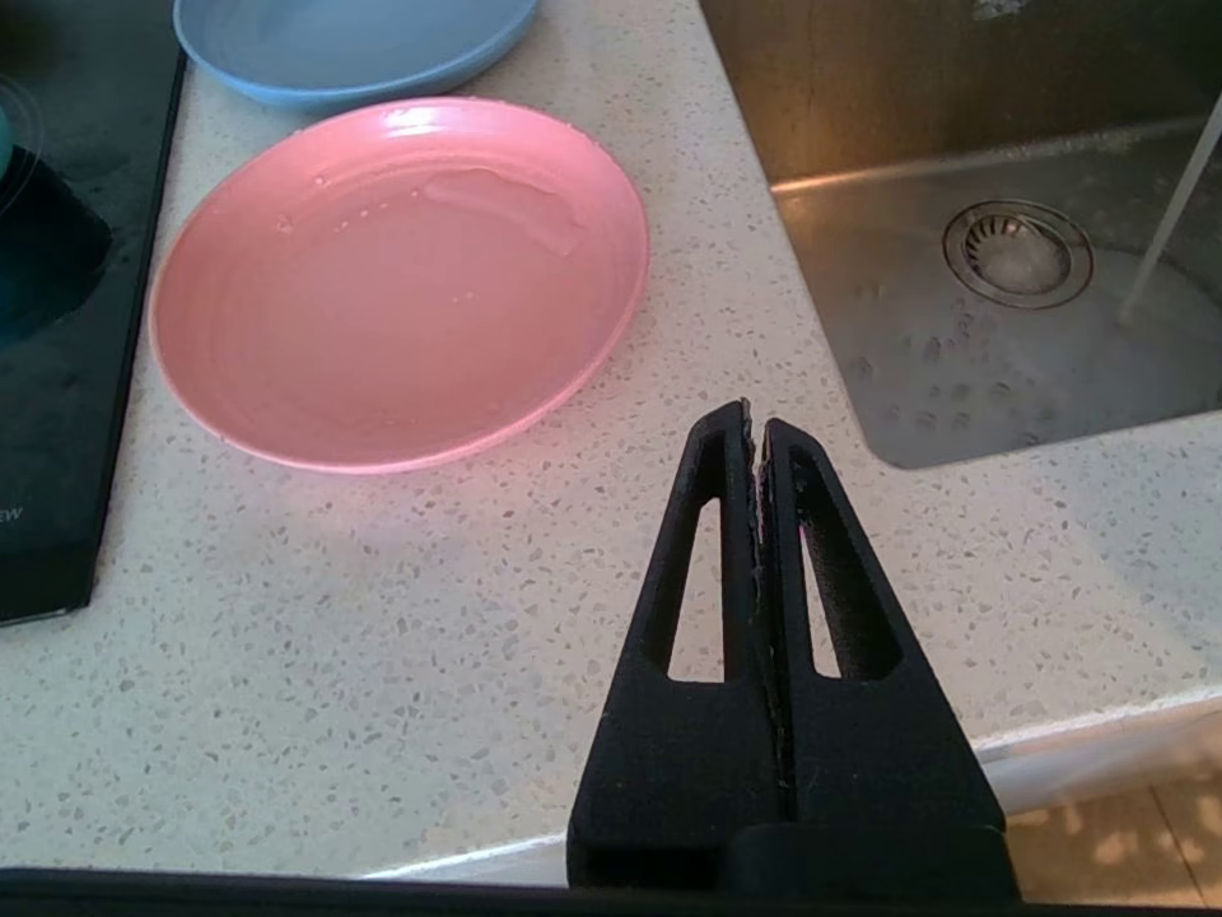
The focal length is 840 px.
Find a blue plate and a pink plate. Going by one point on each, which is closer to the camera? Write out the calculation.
Blue plate: at (327, 55), depth: about 46.3 cm
Pink plate: at (395, 297), depth: about 36.3 cm
Compare the depths: 36.3 < 46.3
Answer: pink plate
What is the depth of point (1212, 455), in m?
0.301
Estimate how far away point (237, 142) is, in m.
0.418
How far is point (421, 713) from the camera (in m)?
0.266
